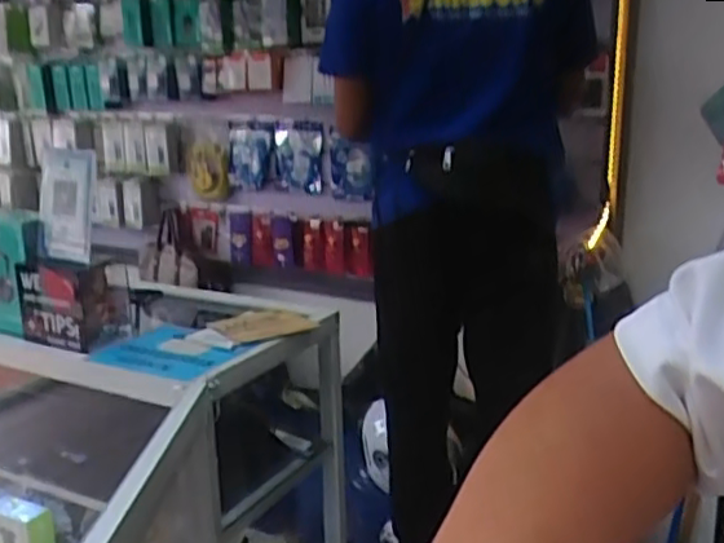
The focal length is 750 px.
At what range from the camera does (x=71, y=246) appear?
56.13 inches

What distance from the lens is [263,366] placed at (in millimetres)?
1208

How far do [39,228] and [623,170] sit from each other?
121.0cm

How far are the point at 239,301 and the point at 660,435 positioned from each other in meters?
1.207

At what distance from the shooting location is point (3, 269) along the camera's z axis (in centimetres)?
133.2

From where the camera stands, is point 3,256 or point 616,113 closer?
point 3,256

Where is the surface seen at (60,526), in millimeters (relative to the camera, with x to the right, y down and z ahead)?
(-615, 520, 1539)

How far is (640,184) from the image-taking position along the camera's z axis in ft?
5.636

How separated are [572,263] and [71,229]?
3.995 feet

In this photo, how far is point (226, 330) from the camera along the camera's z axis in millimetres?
1309

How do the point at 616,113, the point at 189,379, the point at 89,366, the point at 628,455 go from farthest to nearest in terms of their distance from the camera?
the point at 616,113, the point at 89,366, the point at 189,379, the point at 628,455

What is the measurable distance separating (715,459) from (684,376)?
0.044 metres

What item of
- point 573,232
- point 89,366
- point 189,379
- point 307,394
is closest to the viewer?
point 189,379

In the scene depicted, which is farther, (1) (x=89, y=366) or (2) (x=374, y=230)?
(2) (x=374, y=230)

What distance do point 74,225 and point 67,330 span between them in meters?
0.237

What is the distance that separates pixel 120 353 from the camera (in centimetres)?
121.0

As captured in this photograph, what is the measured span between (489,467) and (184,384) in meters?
0.773

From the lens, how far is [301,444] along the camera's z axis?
4.631ft

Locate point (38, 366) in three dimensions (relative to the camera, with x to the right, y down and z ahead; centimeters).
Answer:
(-54.0, 15.9, 126.0)

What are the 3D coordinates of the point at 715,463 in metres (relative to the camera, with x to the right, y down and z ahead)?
(0.174, 0.094, 0.365)

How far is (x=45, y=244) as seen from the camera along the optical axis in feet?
4.548

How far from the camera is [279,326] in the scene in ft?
4.316

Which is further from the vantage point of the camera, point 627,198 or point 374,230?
point 627,198
